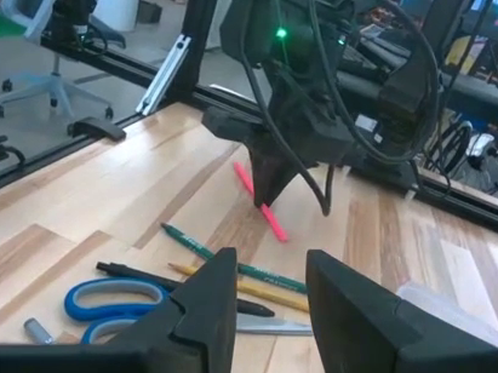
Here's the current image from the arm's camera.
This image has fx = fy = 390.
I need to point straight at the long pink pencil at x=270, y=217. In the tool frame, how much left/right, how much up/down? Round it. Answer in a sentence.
In the tool frame, pointing the fingers straight at the long pink pencil at x=270, y=217 calls for a shift of 3 cm to the right and 12 cm down.
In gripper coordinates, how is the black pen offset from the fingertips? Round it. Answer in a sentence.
To bring the fingertips to the black pen, the gripper must move 10 cm to the left, 11 cm down and 17 cm forward.
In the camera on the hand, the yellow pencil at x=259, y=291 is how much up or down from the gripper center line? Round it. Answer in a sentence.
In the end effector frame, the vertical misalignment between the approach axis and the yellow pencil at x=259, y=291 is 14 cm down.
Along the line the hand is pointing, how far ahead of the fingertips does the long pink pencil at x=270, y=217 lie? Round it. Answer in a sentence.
Only counting the approach direction, the long pink pencil at x=270, y=217 is forward of the fingertip plane by 31 cm.
